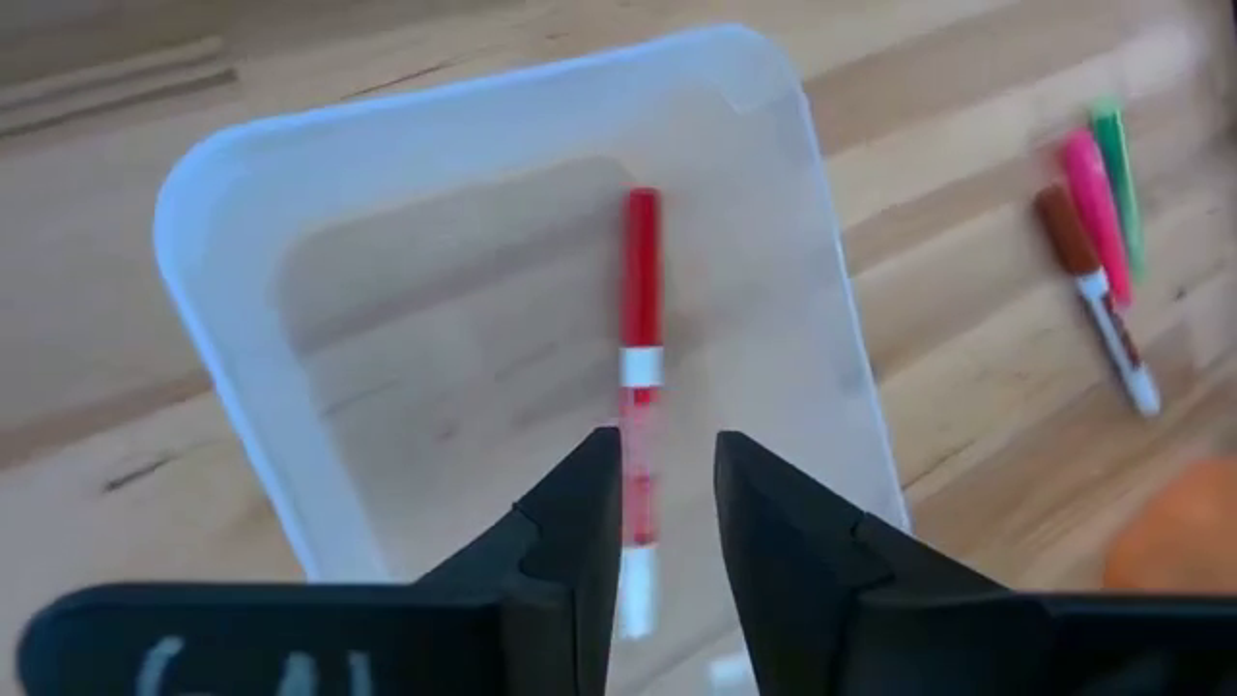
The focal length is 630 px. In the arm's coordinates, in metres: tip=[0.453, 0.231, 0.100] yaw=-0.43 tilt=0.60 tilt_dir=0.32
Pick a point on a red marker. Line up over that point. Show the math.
Red marker: at (640, 368)
Spot straight below the gripper: (541, 433)
Gap right in the image ≈ 0.029 m
Gap up in the image ≈ 0.019 m
Image right, in the arm's axes = (cos(yaw), sin(yaw)) = (cos(-0.43), sin(-0.43)) = (0.909, -0.417)
Image up, in the arm's axes = (-sin(yaw), cos(yaw)) = (0.417, 0.909)
Move = gap right × image right + gap up × image up = 0.029 × (0.909, -0.417) + 0.019 × (0.417, 0.909) = (0.034, 0.005) m
Target = tip + move = (0.453, 0.231) + (0.034, 0.005) = (0.487, 0.236) m
Distance to move = √(0.034² + 0.005²) = 0.034 m
Lined up to begin with (within 0.02 m)? 0.034 ≥ 0.02, so no
